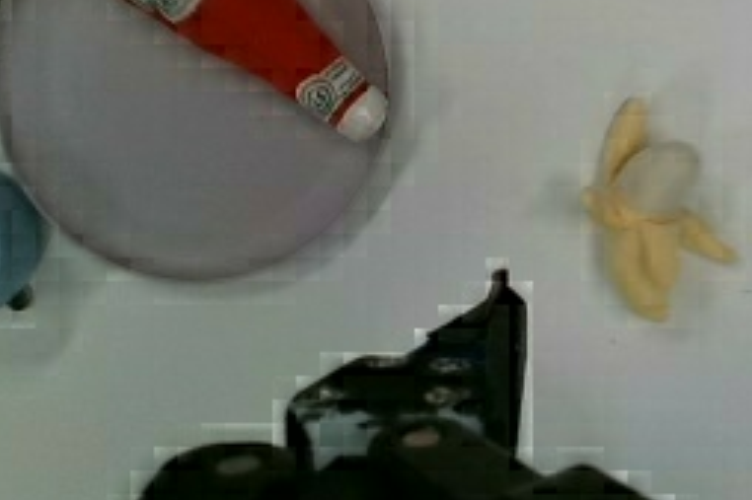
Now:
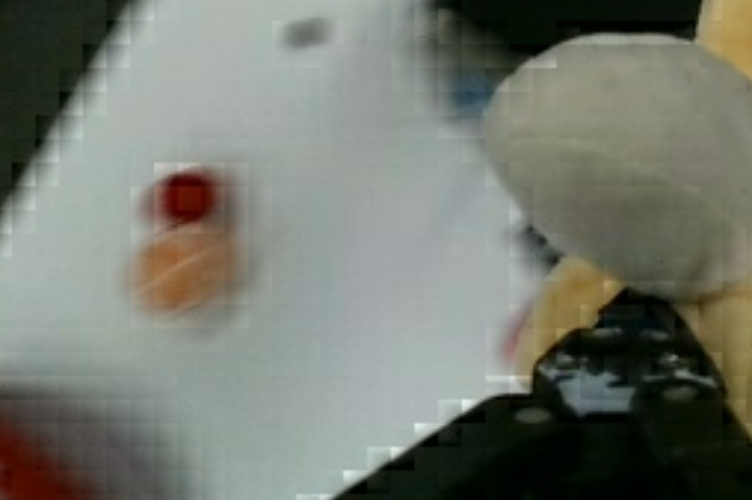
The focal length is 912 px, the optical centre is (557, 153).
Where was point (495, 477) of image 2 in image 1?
on the gripper
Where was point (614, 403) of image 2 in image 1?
on the gripper
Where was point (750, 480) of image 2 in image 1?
on the gripper
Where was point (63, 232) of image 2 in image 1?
out of view
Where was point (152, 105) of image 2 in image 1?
out of view
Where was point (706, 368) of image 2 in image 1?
on the gripper
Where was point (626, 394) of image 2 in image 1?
on the gripper
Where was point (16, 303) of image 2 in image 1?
out of view
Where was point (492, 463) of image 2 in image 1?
on the gripper
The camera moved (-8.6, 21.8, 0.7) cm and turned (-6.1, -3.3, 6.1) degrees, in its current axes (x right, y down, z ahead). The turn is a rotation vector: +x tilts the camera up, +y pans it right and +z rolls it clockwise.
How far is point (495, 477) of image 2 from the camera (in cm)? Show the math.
In image 1: it moves with the camera, so can't triangulate
Estimated depth: about 9.6 cm
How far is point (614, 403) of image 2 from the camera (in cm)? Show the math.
In image 1: it moves with the camera, so can't triangulate
Estimated depth: about 11.3 cm
